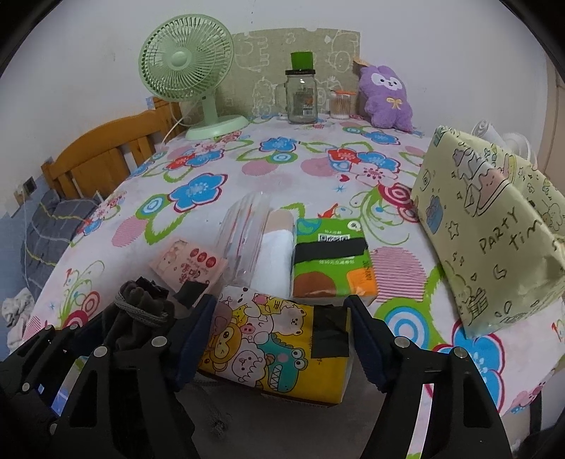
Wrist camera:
1. How far does the surface at (396, 391) lie from the point of view of this shot? In mm, please.
48
2. Depth estimate for the surface at (228, 331), please. In mm, please.
97
3. So how far away from us is the surface at (136, 221) in this picture? In mm, please.
236
4. Would you say the surface at (171, 338) lies more than 100 mm from where the camera is? True or false?
false
5. Is the surface at (393, 282) nearer the camera than the surface at (352, 345) is? True or false?
false
6. Report the depth value at the surface at (378, 310). In mm, please.
134
